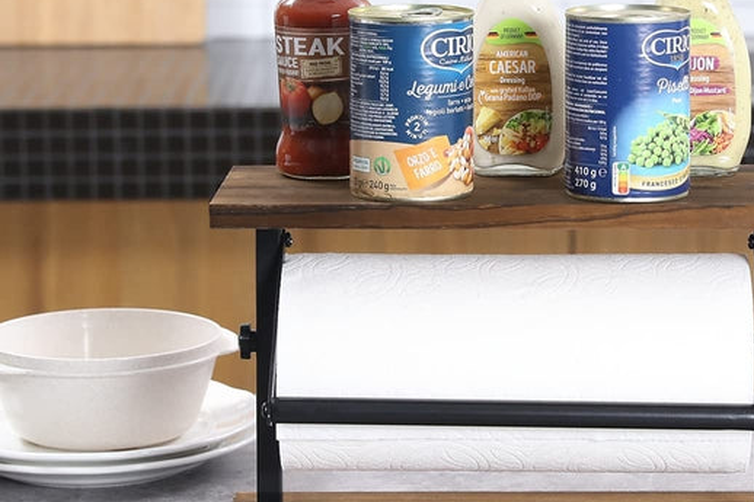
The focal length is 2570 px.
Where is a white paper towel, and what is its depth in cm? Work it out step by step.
Location: (517, 354)
Edges: (277, 354), (753, 354)
Span in pixels = 753 − 277 = 476 px
Actual span ≈ 27.8 cm
Depth = focal length × actual span ÷ span in pixels = 2570 × 27.8 ÷ 476 = 150.1 cm
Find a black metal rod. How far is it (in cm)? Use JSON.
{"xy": [516, 413], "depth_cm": 148.3}
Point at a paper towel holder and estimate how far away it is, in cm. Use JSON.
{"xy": [529, 205], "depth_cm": 147.5}
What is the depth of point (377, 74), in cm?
145.5
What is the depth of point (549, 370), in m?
1.50
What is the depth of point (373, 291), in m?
1.51
